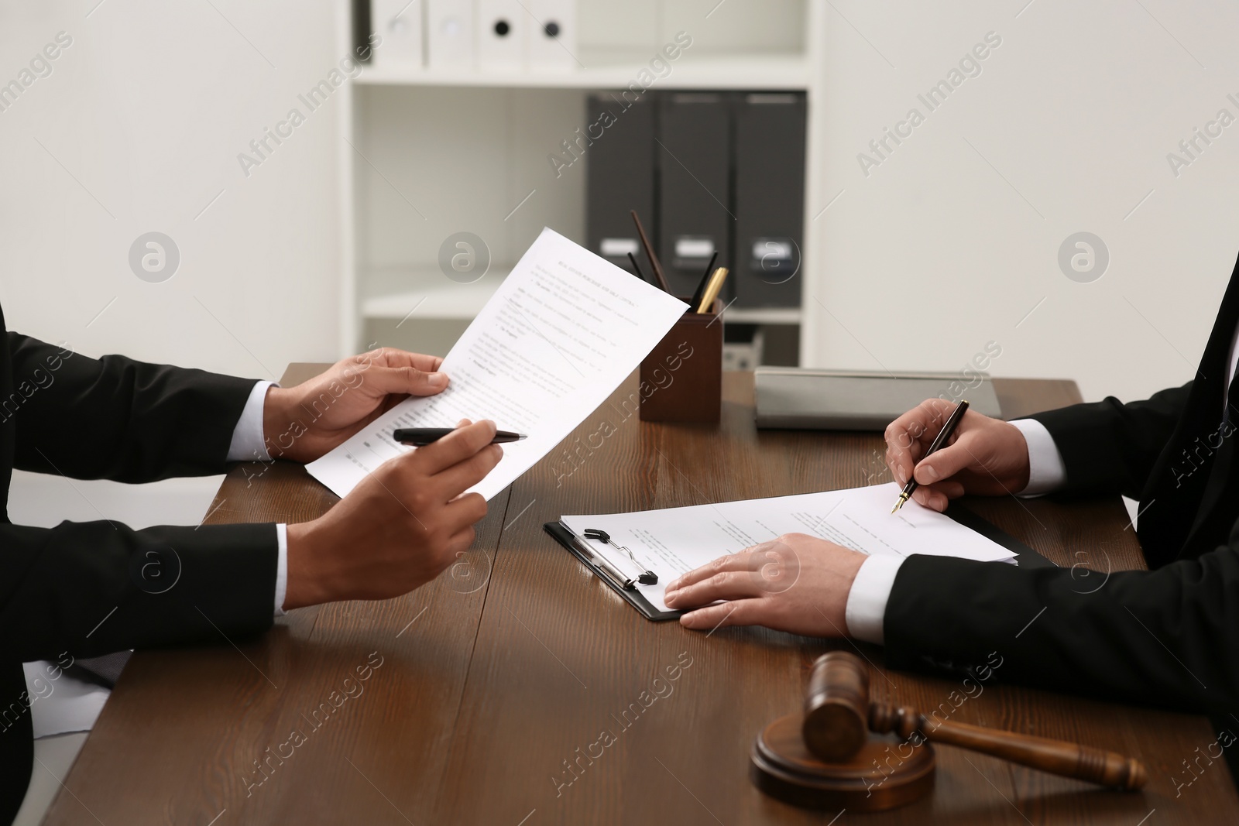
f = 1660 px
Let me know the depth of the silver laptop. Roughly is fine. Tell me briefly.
About 1.4 meters from the camera.

